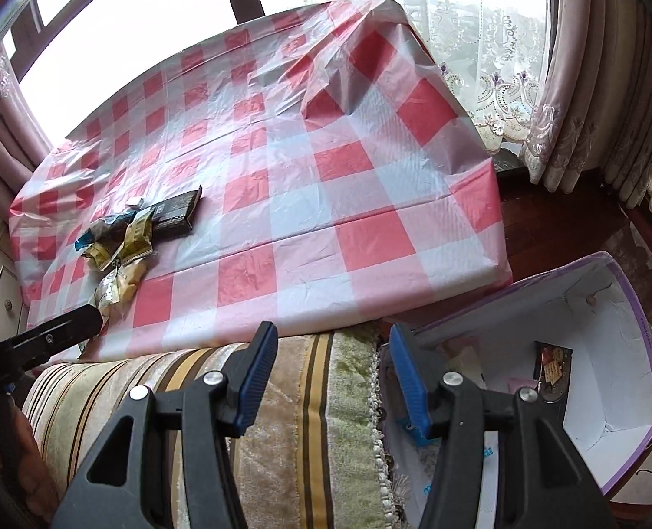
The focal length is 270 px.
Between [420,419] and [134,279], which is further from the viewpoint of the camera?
[134,279]

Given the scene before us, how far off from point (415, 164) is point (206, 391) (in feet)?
0.847

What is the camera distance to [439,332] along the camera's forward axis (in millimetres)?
223

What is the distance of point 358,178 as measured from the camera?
0.255 metres

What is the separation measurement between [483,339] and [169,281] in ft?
1.162

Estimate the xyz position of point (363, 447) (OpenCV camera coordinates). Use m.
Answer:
(0.019, 0.099, 0.119)

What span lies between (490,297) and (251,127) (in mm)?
385

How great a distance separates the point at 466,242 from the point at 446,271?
34mm

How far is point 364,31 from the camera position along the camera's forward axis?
23.0 cm

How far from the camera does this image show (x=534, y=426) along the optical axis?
0.047 m

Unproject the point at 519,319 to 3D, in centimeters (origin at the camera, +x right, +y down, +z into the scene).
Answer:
(24.6, 7.2, 27.2)

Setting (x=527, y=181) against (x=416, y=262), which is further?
(x=527, y=181)

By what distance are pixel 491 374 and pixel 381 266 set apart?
7.93 inches

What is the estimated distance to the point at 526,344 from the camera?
0.255 metres

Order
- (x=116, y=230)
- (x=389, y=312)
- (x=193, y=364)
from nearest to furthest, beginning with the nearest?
(x=193, y=364) < (x=389, y=312) < (x=116, y=230)

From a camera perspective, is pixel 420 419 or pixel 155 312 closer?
pixel 420 419

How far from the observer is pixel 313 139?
1.012 feet

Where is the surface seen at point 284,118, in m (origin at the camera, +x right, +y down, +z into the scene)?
(-0.064, -0.217, 0.354)

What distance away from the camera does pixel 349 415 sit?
0.133m

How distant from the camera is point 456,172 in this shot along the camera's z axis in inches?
8.74

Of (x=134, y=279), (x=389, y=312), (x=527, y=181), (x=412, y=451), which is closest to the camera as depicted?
(x=389, y=312)

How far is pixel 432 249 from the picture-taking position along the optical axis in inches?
7.83

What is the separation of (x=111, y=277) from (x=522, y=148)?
1344mm
